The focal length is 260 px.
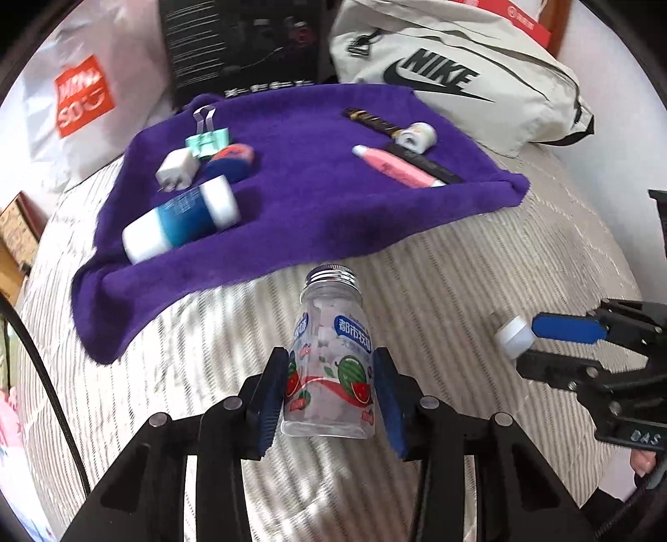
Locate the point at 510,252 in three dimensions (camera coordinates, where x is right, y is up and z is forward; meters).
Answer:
(0.159, 0.033, 0.183)

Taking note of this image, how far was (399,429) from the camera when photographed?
7.1 centimetres

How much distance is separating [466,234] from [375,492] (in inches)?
7.66

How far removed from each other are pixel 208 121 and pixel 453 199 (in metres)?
0.228

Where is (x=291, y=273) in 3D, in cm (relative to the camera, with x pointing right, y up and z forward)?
(-2.4, 1.0, 16.1)

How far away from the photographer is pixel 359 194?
0.620 feet

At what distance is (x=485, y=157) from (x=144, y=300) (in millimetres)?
303

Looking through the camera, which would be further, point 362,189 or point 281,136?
point 281,136

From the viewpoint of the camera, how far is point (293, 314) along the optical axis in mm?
149

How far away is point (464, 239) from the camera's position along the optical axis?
0.599 feet

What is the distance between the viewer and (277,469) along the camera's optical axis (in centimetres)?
10.9

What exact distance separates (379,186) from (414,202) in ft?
0.183

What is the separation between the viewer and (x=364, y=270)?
0.165 metres

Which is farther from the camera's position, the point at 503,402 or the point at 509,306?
the point at 509,306

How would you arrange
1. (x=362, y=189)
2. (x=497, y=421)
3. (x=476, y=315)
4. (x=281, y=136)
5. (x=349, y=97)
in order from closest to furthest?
(x=497, y=421), (x=476, y=315), (x=362, y=189), (x=281, y=136), (x=349, y=97)

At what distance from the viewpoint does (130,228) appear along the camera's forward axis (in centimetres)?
12.5

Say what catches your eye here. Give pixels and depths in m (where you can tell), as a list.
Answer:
- clear candy bottle [329, 367]
- striped bed [542, 259]: 0.183 m
- blue-and-white bottle [184, 221]: 0.134 m
- purple towel [317, 200]
- pink tube [394, 167]: 0.190 m

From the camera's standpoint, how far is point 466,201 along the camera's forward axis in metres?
0.164
